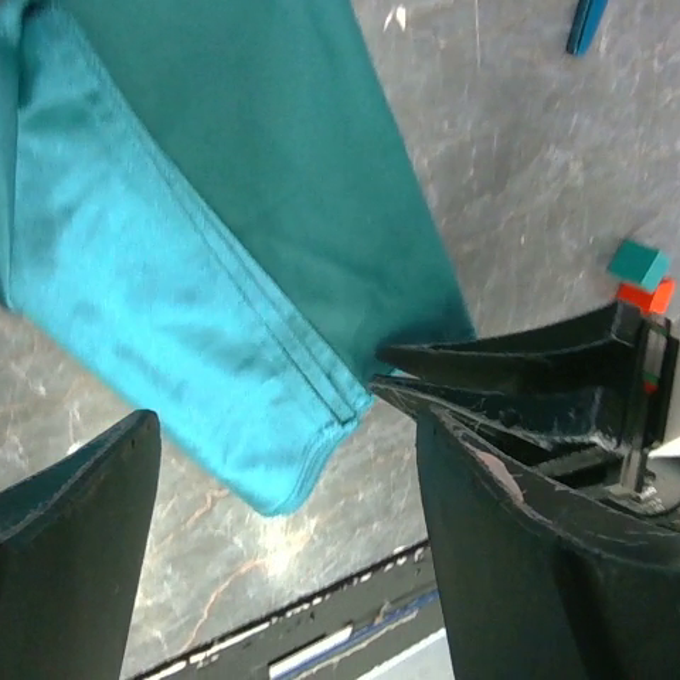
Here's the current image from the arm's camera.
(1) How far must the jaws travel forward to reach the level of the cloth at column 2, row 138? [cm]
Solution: 7.3 cm
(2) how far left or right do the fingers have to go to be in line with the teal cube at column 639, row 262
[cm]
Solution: Right: 23.8 cm
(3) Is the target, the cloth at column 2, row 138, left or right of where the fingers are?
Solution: Left
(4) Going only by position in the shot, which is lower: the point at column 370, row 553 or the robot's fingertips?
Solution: The point at column 370, row 553
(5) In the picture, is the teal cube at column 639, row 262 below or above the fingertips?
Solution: Above
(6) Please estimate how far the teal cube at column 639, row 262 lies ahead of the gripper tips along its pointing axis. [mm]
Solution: 222 mm
